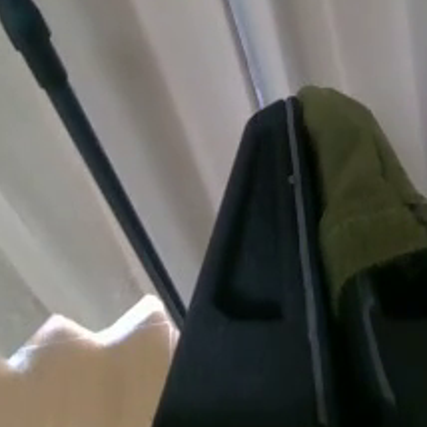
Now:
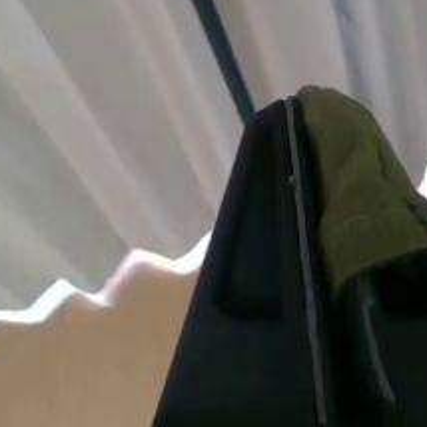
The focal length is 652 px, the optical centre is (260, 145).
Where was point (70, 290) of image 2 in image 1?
out of view
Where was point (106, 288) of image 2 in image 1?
[22, 352]
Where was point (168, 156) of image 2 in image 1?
[88, 233]
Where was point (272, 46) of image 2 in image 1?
[199, 137]
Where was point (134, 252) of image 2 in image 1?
[55, 318]
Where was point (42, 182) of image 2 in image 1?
out of view
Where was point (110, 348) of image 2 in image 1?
[13, 423]
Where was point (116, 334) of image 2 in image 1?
[22, 408]
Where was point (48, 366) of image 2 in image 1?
out of view
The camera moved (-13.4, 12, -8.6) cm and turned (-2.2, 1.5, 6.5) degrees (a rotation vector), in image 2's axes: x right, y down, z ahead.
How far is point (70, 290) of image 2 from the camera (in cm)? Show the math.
Match in image 1: out of view, so can't triangulate
Depth by eye ≈ 137.2 cm
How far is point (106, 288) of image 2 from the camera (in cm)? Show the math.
Match in image 1: (22, 352)
Lens distortion: small
Without the rotation = (22, 352) rotated by (2.2, -1.5, -6.5) degrees = (29, 353)
Shift in x = 29 - 106 = -77 px
Pixels from centre = 29 - 260 = -231 px
Depth = (focal length * move right - pixels from centre * move ahead) / shift = (652 * (-13.4) - (-231) * (-8.6)) / (-77) = (-8736.8 - 1986.6) / (-77) = -10723.4 / (-77) = 139.3 cm
